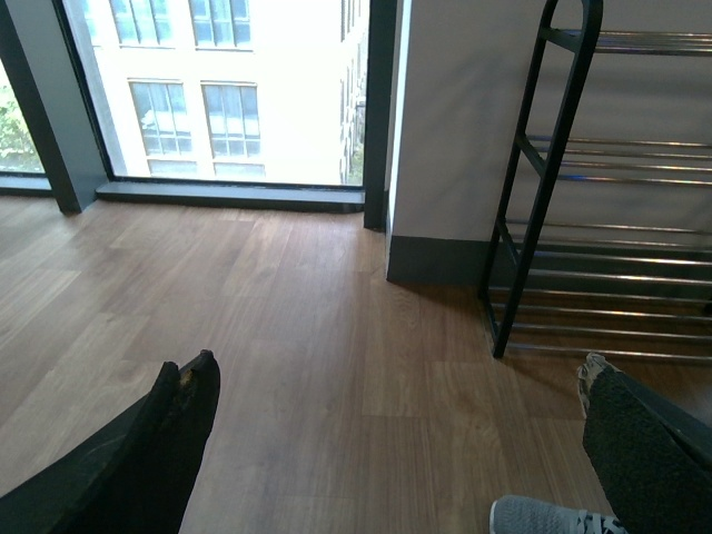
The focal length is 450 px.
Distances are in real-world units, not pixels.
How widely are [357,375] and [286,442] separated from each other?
0.532 ft

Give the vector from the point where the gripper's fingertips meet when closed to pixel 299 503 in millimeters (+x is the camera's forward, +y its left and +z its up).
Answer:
(461, 80, -272)

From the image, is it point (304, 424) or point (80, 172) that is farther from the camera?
point (80, 172)

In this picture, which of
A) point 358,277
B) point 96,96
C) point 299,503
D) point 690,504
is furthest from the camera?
point 96,96

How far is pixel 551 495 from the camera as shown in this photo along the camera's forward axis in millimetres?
574

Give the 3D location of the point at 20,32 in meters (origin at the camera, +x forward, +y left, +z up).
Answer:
(1.021, 0.776, 0.556)

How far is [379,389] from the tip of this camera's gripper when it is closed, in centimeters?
63.1

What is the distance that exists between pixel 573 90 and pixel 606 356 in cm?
49.4

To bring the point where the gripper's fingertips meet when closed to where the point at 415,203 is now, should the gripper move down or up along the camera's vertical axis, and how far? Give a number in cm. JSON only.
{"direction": "up", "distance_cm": 15.5}

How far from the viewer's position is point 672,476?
0.237 ft

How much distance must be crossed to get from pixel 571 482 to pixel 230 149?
1.236 m

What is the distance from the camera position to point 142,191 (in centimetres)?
131.1

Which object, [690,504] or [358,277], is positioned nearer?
[690,504]

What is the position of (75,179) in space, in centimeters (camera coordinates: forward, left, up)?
(122.5, 78.1, 26.0)

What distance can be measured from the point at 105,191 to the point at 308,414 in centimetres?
102.1

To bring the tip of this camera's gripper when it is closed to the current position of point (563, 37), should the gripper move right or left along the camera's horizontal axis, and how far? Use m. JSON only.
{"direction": "right", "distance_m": 0.237}

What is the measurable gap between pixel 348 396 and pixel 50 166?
1.074 m

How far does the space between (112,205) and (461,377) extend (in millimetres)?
1106

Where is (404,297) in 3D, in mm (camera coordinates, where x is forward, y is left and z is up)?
(918, -100, -51)

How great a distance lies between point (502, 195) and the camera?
2.650ft

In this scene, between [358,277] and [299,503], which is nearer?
[299,503]

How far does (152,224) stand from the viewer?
119.1cm

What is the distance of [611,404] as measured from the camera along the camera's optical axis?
86mm

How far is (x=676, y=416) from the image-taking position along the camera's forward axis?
0.252 ft

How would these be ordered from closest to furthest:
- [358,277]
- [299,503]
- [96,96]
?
1. [299,503]
2. [358,277]
3. [96,96]

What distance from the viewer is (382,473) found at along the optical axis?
1.966ft

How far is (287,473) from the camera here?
595 millimetres
